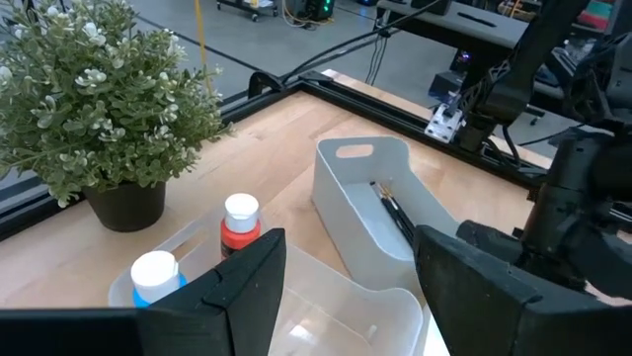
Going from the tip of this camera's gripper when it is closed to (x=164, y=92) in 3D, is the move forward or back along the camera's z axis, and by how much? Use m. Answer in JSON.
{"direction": "forward", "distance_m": 0.118}

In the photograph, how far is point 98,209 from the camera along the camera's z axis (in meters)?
0.308

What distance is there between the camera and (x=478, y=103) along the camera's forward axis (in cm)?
56.3

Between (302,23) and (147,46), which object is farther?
(302,23)

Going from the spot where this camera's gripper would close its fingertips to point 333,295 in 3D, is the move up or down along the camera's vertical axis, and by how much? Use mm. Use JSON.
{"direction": "down", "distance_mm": 89}

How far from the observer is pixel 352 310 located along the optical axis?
300mm

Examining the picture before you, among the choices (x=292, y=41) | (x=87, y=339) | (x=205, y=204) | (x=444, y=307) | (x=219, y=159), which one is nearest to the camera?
(x=87, y=339)

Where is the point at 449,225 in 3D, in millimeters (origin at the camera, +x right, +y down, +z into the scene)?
(150, 51, 365)

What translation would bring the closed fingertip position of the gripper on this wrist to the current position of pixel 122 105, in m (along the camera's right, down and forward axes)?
(-0.146, -0.072, 0.111)

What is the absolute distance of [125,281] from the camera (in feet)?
0.760

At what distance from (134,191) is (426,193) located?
1.094ft

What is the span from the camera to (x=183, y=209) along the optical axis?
38.2 cm

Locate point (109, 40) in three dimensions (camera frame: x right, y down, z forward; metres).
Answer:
(-0.150, -0.101, 0.226)

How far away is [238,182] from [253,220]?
0.185 meters

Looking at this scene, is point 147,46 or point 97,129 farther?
point 147,46

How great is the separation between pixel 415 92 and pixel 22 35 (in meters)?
3.138

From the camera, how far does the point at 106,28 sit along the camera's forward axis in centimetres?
23.4

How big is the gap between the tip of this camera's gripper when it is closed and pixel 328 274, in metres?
0.193

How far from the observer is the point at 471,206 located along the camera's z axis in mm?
514

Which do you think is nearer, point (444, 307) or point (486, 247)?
point (444, 307)

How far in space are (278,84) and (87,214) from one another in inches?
16.93

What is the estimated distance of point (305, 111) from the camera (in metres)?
0.655

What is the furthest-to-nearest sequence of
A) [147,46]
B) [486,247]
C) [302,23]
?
[302,23] → [486,247] → [147,46]

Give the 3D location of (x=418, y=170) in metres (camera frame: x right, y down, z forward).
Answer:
(0.174, -0.019, 0.560)

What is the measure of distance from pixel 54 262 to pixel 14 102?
0.165 metres

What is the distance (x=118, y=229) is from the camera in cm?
33.2

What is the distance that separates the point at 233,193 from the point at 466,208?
0.356 m
